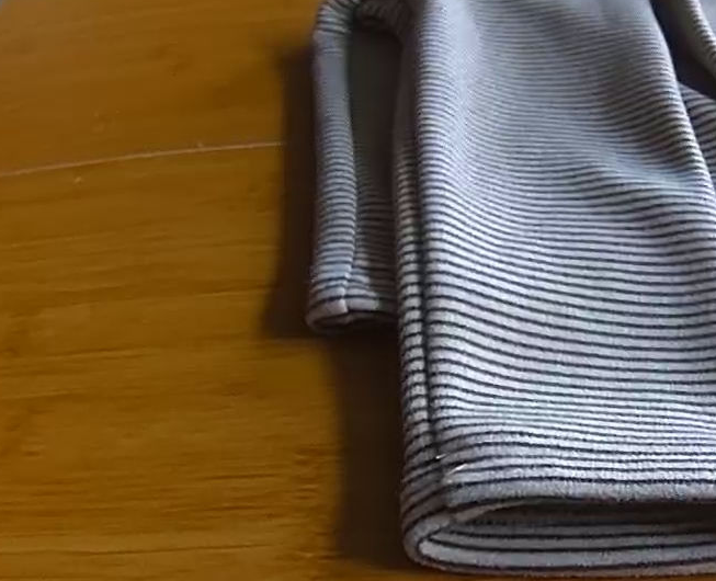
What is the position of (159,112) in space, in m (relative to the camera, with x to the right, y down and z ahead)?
(-0.089, -0.078, 0.348)

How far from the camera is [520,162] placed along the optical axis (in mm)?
271

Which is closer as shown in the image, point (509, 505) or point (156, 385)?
point (509, 505)

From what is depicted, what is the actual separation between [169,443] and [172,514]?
2.2 cm

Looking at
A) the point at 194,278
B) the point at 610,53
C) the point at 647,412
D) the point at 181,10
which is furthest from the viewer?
the point at 181,10

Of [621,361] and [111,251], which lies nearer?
[621,361]

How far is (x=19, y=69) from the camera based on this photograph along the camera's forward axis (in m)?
0.411

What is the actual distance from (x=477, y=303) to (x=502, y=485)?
0.063 meters

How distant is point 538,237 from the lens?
23.6 centimetres

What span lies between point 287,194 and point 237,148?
0.042 meters

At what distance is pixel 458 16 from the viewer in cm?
33.4

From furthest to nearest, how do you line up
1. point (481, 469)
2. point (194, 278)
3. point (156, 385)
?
1. point (194, 278)
2. point (156, 385)
3. point (481, 469)

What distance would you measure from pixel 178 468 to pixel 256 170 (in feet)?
0.451

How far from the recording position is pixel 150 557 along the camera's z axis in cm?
17.7

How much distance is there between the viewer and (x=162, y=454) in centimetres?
20.1

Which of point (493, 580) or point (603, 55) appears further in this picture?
point (603, 55)

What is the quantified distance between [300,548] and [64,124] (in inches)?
9.80

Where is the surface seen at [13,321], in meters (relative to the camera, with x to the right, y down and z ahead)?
(-0.111, 0.007, 0.246)

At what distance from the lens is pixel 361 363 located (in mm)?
220

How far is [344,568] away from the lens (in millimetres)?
172

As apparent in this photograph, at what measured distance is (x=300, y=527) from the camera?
0.594 feet

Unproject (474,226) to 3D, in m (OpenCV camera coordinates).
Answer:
(0.033, -0.018, 0.232)

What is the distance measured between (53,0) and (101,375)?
0.376 m
